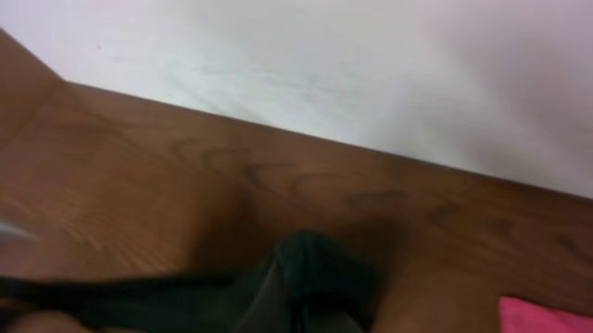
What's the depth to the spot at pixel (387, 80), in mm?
391 mm.
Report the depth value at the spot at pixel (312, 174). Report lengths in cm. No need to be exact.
55 cm.
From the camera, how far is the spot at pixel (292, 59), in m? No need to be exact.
0.43 m.
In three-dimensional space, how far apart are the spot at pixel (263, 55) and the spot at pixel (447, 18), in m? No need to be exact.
0.25 m.
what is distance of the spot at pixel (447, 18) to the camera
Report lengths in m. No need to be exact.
0.29 m.
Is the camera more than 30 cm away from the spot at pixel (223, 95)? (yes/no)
Yes.
